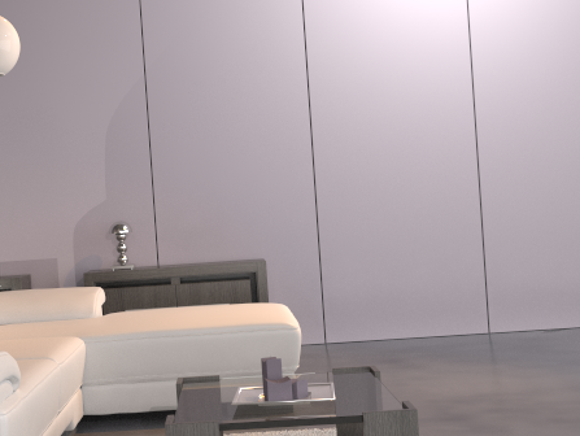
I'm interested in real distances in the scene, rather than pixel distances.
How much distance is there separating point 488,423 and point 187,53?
3505 millimetres

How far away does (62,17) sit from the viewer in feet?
23.1

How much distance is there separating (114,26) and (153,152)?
82 cm

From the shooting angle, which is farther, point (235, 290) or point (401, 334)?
point (401, 334)

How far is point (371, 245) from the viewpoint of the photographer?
7169mm

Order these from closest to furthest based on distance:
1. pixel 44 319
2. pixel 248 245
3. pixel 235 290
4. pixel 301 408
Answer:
pixel 301 408
pixel 44 319
pixel 235 290
pixel 248 245

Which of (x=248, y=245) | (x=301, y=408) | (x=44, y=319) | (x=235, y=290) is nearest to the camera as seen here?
(x=301, y=408)

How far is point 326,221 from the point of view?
23.5ft

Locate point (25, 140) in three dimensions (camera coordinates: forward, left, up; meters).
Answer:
(7.04, 1.65, 0.48)

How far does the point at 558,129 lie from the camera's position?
7.23 metres

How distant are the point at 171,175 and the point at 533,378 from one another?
2682mm

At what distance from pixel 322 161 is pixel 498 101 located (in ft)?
3.71

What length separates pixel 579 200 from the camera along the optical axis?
7240 millimetres

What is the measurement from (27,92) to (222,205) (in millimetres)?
1402

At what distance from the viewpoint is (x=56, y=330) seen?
4.79 meters

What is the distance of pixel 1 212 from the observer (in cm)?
703

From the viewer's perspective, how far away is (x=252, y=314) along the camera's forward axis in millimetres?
4945

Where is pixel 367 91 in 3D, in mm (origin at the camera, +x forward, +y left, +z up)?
(7162, -471, 777)

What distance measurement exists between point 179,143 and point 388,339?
1.77 m

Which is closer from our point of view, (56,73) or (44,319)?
(44,319)

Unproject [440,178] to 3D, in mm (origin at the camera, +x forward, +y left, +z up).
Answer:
(7188, -913, 242)

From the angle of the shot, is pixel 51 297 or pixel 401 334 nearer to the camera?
pixel 51 297

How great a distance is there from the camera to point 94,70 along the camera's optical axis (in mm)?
7061
